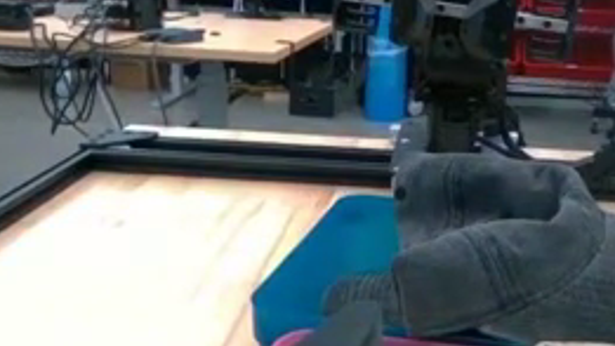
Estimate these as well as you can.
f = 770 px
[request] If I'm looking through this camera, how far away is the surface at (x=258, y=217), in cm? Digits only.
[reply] 68
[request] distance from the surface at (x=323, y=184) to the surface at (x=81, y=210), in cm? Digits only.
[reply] 22
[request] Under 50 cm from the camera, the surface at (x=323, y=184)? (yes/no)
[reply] no
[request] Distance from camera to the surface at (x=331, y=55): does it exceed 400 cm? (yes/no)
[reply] no
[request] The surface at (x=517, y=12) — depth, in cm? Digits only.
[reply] 56
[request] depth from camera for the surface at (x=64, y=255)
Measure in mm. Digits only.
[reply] 606
